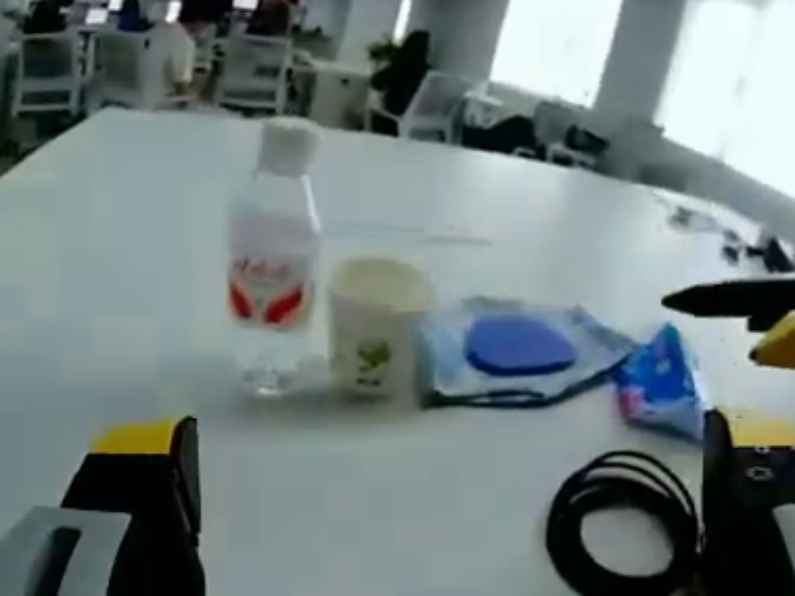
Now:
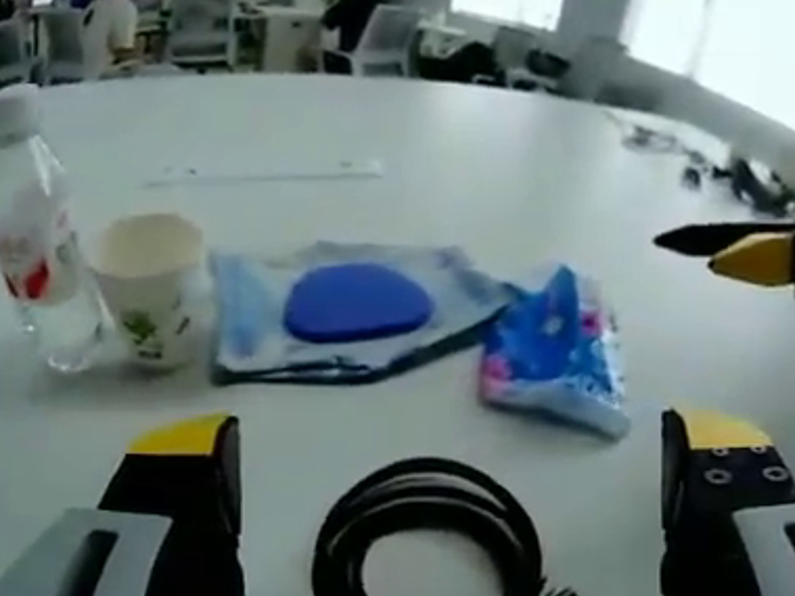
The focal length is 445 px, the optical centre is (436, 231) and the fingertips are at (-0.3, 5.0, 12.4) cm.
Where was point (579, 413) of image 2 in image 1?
[695, 426]
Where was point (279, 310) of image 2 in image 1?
[461, 349]
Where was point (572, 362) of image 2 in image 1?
[687, 390]
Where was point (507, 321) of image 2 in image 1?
[631, 363]
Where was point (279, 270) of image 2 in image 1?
[450, 317]
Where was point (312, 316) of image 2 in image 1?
[493, 355]
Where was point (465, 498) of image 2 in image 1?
[654, 480]
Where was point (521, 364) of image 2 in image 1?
[650, 394]
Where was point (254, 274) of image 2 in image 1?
[435, 319]
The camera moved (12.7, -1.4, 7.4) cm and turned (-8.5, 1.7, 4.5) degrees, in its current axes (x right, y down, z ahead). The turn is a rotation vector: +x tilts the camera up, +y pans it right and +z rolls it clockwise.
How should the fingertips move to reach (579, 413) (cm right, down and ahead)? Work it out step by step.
Match in image 1: (695, 426)
Lens distortion: too large to triangulate
Estimated depth ≈ 25.0 cm
Right of the camera ≈ 8.9 cm
Down from the camera ≈ 11.3 cm
From the fingertips = (right, down, depth) − fingertips = (8.9, 11.3, 25.0) − (-0.3, 5.0, 12.4) = (9.2, 6.3, 12.6) cm
Would the fingertips close on that exact spot? no
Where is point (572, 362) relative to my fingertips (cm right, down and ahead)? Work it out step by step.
Match in image 1: (687, 390)
Lens distortion: too large to triangulate
Estimated depth ≈ 27.5 cm
Right of the camera ≈ 9.0 cm
Down from the camera ≈ 8.7 cm
From the fingertips = (right, down, depth) − fingertips = (9.0, 8.7, 27.5) − (-0.3, 5.0, 12.4) = (9.3, 3.7, 15.1) cm
Would the fingertips close on that exact spot? no
